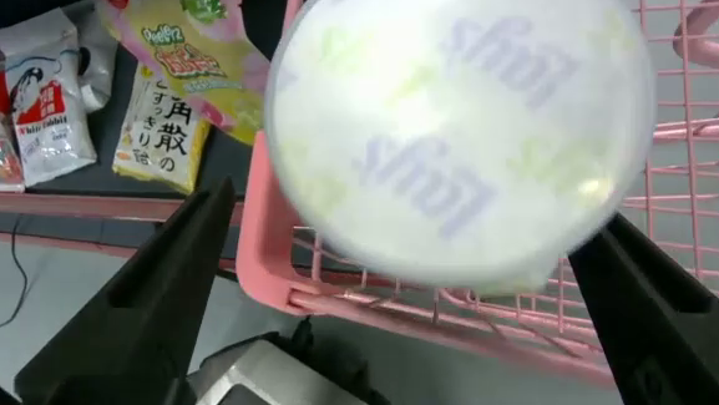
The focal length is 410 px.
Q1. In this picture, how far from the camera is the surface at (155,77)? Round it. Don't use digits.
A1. Fifty centimetres

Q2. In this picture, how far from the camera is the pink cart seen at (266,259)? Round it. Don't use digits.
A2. Eighteen centimetres

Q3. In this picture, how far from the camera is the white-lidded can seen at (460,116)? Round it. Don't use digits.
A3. Seven centimetres

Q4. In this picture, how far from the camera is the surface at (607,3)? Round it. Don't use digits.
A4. Seven centimetres

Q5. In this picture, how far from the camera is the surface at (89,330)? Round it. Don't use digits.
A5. Seven centimetres

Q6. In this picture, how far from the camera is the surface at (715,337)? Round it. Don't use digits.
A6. Seven centimetres

